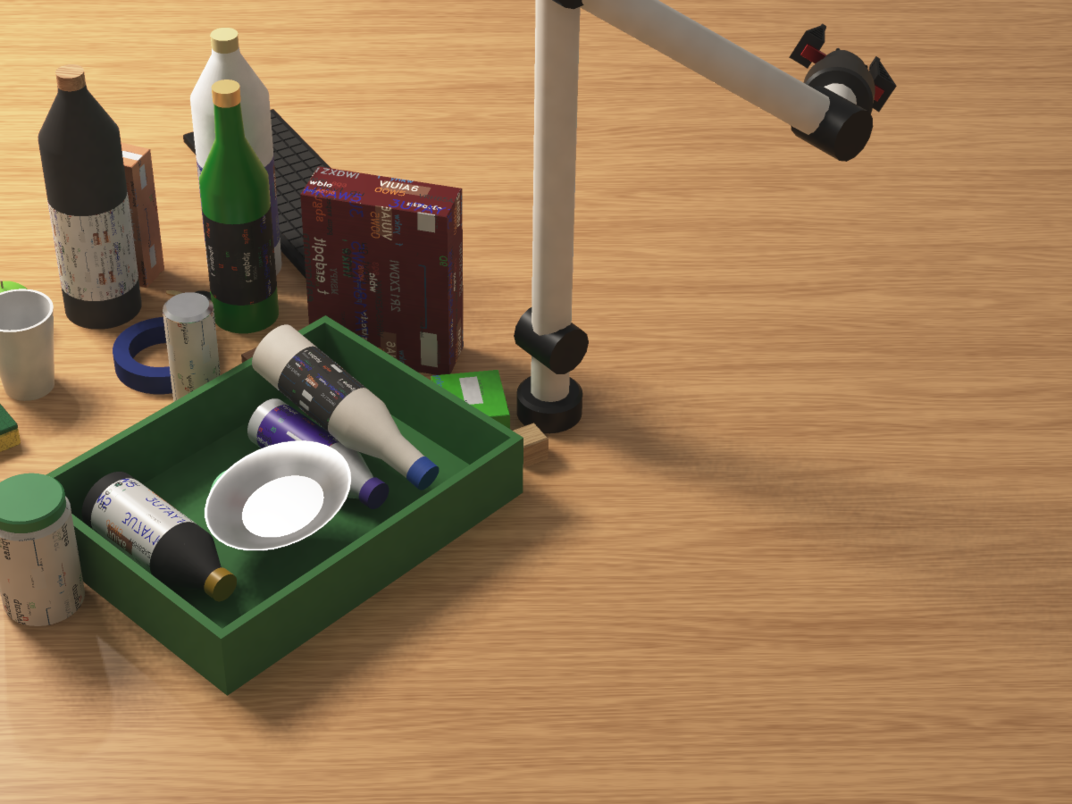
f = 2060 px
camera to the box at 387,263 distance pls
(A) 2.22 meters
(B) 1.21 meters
(A)
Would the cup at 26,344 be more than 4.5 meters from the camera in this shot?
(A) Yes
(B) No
(B)
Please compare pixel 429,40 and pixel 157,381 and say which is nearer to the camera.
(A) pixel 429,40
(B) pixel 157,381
(B)
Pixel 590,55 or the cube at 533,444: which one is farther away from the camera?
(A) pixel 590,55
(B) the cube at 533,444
(A)
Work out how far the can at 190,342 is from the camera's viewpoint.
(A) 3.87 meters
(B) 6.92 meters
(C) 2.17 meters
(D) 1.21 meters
(C)
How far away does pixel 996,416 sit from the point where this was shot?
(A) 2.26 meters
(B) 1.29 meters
(A)
